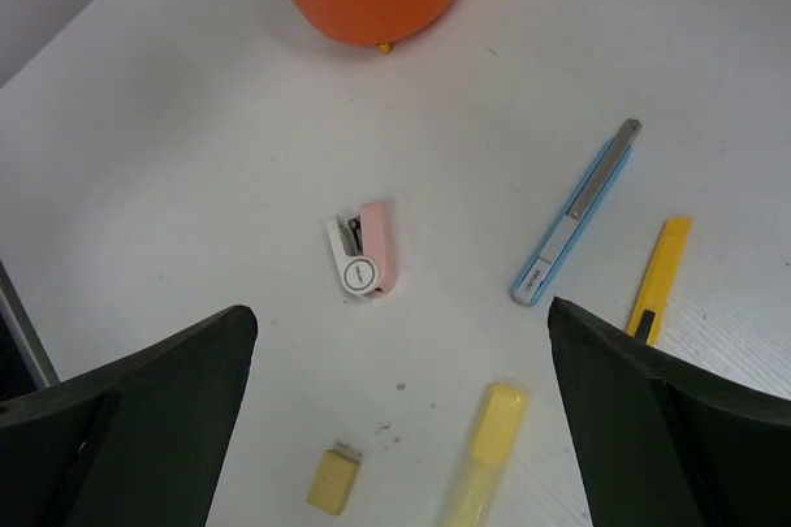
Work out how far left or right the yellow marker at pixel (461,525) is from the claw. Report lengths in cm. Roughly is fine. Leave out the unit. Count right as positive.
3
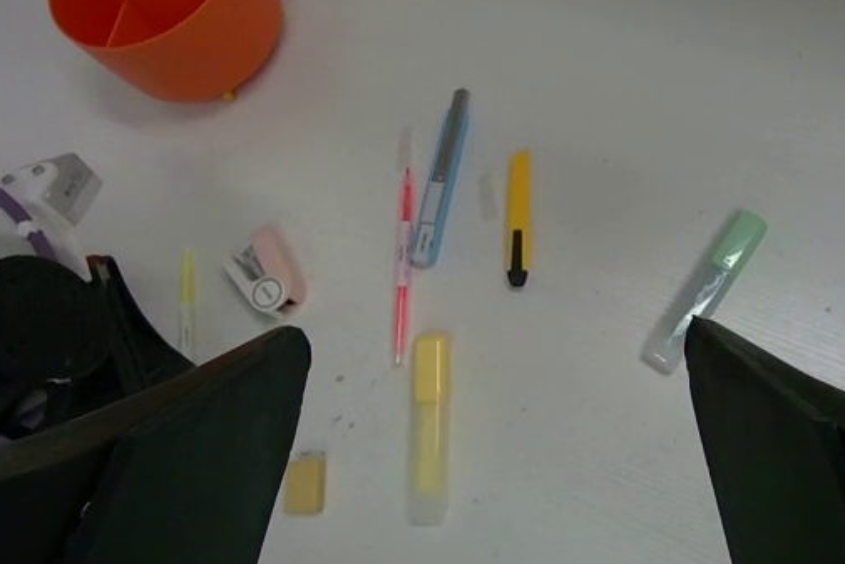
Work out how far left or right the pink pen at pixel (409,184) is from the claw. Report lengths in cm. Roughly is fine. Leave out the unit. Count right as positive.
-7
